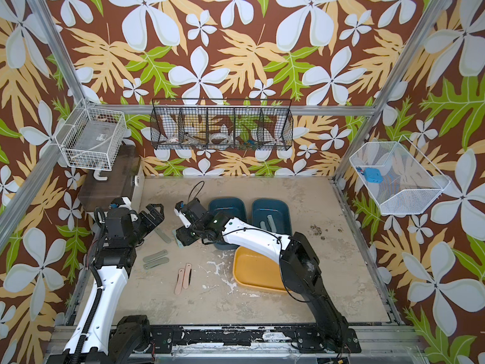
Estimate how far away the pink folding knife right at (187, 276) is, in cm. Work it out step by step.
Physical size ≈ 10.0 cm
Endpoints: (185, 289), (189, 262)
Size in pixels = √((189 - 185)² + (289 - 262)²) = 27 px
Focal length ≈ 230 px
Distance = focal length · physical size / size in pixels = 230 · 10.0 / 27 = 85.2 cm
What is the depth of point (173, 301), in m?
0.842
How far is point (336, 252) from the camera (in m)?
0.962
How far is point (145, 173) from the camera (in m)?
1.254
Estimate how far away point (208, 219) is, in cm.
69.0
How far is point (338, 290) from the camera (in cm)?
86.5
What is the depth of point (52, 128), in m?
0.766
